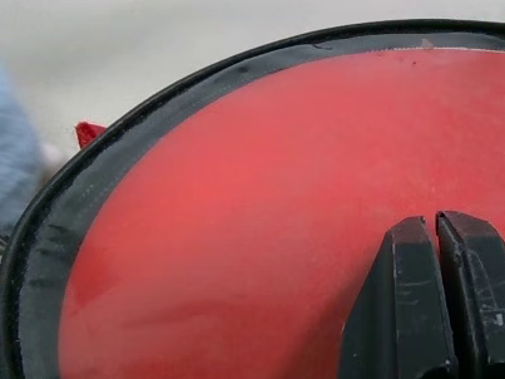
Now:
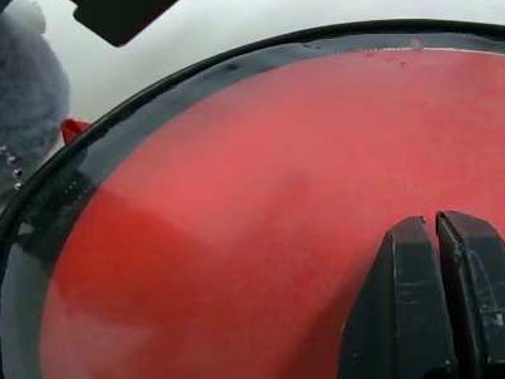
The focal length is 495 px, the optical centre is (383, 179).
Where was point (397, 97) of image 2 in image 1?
[410, 95]
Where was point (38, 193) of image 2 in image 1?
[53, 193]
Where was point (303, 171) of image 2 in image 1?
[317, 170]
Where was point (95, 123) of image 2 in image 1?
[111, 127]
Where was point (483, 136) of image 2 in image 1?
[496, 134]
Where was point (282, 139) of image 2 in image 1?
[295, 138]
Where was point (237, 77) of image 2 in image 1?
[248, 78]
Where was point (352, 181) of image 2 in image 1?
[366, 179]
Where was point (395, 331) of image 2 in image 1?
on the gripper
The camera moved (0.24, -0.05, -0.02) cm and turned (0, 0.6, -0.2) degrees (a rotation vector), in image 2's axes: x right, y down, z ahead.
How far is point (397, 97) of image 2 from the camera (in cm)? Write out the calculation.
Same point in image 1: (410, 95)
Lens distortion: small
Corrected for the turn = (410, 95) rotated by (0, -0.6, 0.2) degrees = (405, 95)
Shift in x = 405 - 397 = 8 px, too small to triangulate
Estimated depth: about 14.8 cm
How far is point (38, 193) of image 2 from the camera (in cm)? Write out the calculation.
Same point in image 1: (53, 193)
Lens distortion: too large to triangulate
Estimated depth: about 13.1 cm
